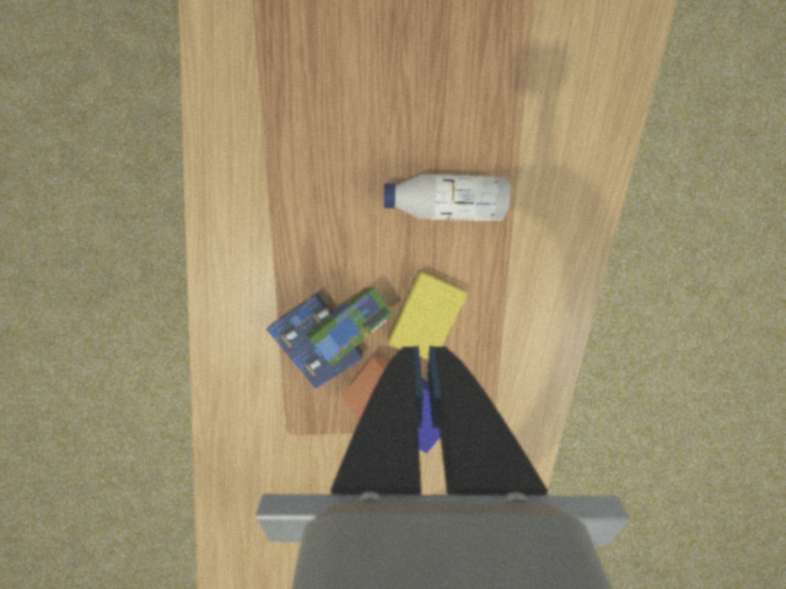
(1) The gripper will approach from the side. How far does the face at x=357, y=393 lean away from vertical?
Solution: 35 deg
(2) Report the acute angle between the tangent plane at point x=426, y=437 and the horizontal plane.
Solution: 0 deg
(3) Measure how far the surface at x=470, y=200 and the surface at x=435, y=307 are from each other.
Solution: 0.142 m
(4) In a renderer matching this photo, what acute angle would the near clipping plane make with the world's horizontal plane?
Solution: 14 deg
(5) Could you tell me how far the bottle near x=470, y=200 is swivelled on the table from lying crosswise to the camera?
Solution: 1 deg
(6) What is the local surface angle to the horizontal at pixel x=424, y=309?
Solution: 0 deg
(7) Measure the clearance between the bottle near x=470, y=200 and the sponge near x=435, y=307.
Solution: 0.068 m
